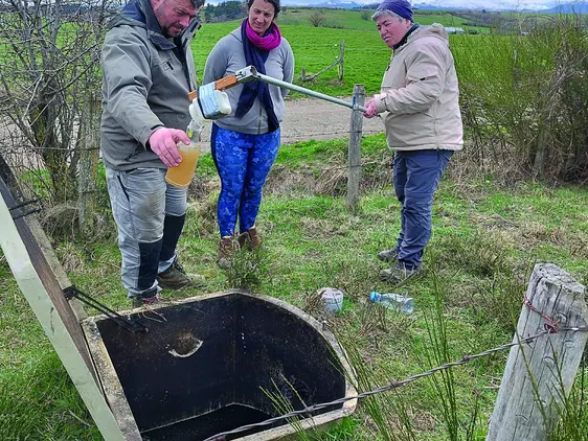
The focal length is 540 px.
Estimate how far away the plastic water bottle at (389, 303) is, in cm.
368.0
